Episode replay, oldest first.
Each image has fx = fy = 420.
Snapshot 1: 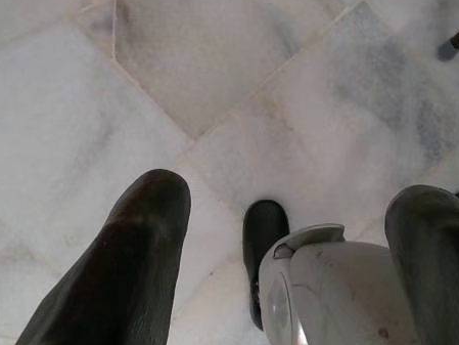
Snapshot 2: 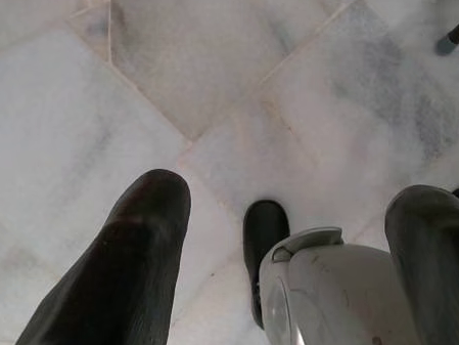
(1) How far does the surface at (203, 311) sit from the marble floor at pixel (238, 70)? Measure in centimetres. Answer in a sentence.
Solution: The real-world distance between the marble floor at pixel (238, 70) and the surface at (203, 311) is approximately 36.9 centimeters.
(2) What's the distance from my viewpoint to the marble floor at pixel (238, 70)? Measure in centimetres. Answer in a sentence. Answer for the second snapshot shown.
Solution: The marble floor at pixel (238, 70) sits 63.1 centimeters from the camera.
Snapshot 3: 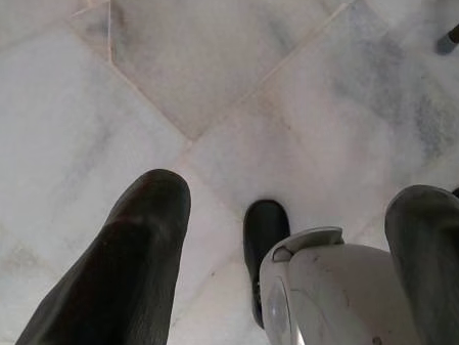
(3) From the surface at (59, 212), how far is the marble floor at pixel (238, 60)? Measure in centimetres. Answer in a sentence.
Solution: The straight-line distance between the surface at (59, 212) and the marble floor at pixel (238, 60) is 35.4 centimeters.
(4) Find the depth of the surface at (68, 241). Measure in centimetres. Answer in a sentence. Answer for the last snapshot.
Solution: The surface at (68, 241) lies at roughly 64.7 centimeters from the camera.
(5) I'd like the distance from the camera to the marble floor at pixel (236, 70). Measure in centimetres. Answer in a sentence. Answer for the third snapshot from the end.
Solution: The estimated depth of the marble floor at pixel (236, 70) from the camera is 63.3 centimeters.
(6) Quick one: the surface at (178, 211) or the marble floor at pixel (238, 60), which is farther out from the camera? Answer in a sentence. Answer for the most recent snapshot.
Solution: Comparing the marble floor at pixel (238, 60) with the surface at (178, 211), the object at greater depth is the marble floor at pixel (238, 60).
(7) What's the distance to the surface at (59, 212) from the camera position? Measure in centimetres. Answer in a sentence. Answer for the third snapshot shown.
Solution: The camera's distance to the surface at (59, 212) comes out to 64.6 centimeters.
